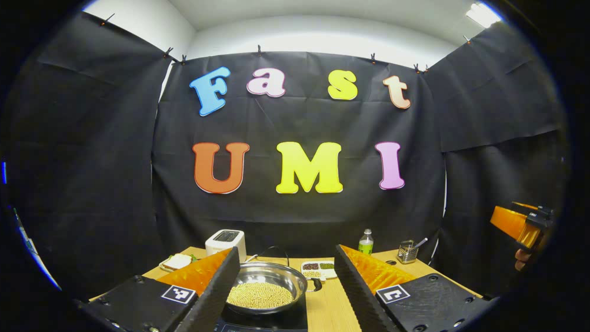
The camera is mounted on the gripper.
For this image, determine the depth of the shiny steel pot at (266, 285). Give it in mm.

Depth: 470 millimetres.

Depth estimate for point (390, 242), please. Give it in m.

It's roughly 0.853 metres from the lens.

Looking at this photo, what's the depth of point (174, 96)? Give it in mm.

Point (174, 96) sits about 954 millimetres away.

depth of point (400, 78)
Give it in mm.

Looks like 1037 millimetres.

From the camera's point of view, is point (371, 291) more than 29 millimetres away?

yes

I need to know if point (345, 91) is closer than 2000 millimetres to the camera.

yes

